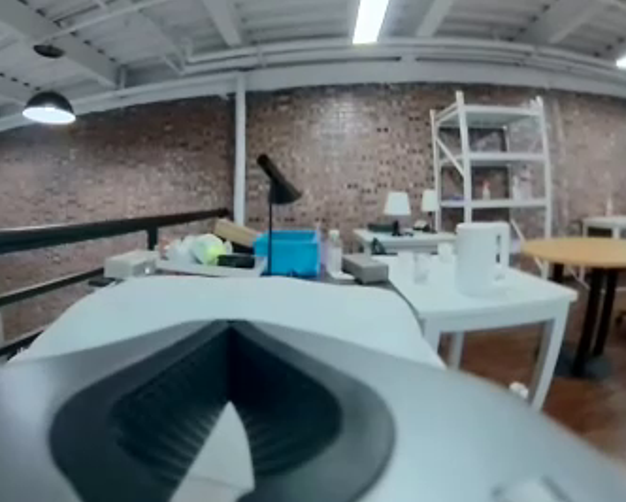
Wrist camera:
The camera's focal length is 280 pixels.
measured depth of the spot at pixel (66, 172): 307.4 centimeters
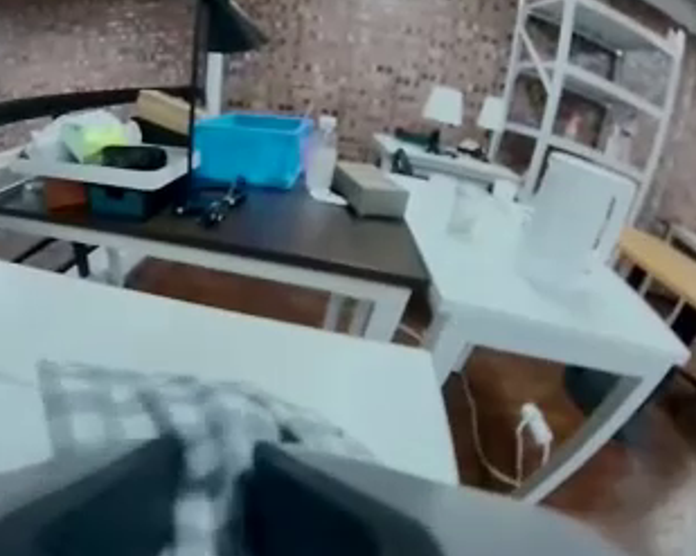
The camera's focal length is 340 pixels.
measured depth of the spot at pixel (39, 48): 190.7 centimeters
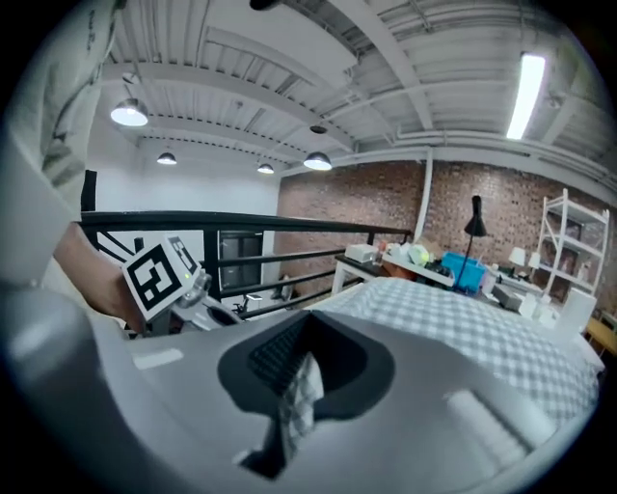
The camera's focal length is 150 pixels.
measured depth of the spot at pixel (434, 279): 54.0 centimeters
